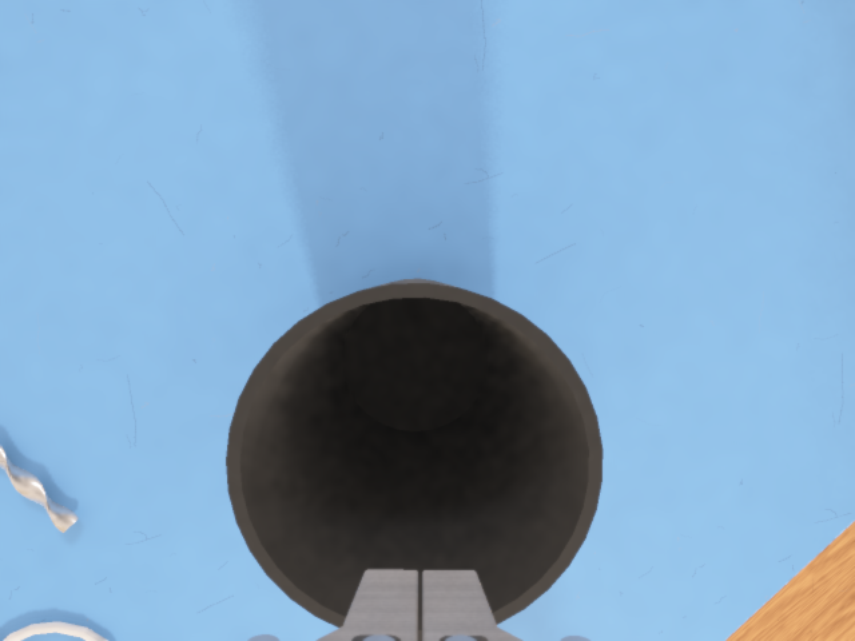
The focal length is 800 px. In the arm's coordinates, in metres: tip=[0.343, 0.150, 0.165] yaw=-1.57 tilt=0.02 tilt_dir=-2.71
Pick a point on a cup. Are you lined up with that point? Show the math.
Cup: at (414, 449)
Where the gripper would land: (417, 392)
Offset right in the image ≈ -0.001 m
Offset up in the image ≈ -0.015 m
Image right, in the arm's axes = (cos(yaw), sin(yaw)) = (cos(-1.57), sin(-1.57)) = (0.001, -1.000)
Image up, in the arm's axes = (-sin(yaw), cos(yaw)) = (1.000, 0.001)
Move = offset right · image right + offset up · image up = -0.001 · (0.001, -1.000) + (-0.015) · (1.000, 0.001) = (-0.015, 0.001) m
Goal = tip + move = (0.343, 0.150) + (-0.015, 0.001) = (0.328, 0.151) m
Distance to move = √((-0.015)² + 0.001²) = 0.015 m
Lined up (within 0.02 m)? 0.015 < 0.02, so yes
